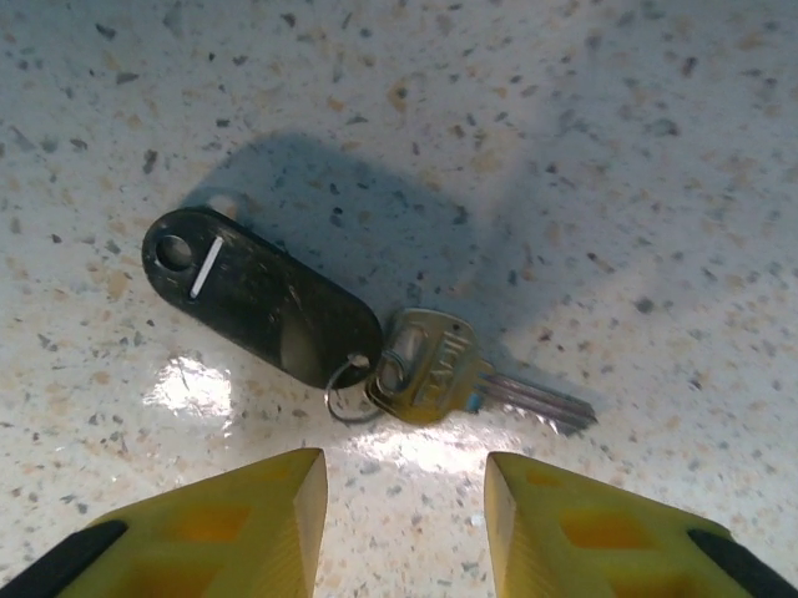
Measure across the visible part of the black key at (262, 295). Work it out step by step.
Real size ≈ 2.0 cm
Opposite edges: (234, 341), (287, 255)
Size in pixels = √((287 − 234)² + (341 − 255)²) = 101 px
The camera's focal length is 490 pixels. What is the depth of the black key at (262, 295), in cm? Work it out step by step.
Depth = focal length × real size ÷ size in pixels = 490 × 2.0 ÷ 101 = 9.7 cm
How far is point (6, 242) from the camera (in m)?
0.089
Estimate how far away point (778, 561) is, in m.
0.128
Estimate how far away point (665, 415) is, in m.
0.113
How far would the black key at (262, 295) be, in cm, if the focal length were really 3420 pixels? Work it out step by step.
Depth = focal length × real size ÷ size in pixels = 3420 × 2.0 ÷ 101 = 67.7 cm
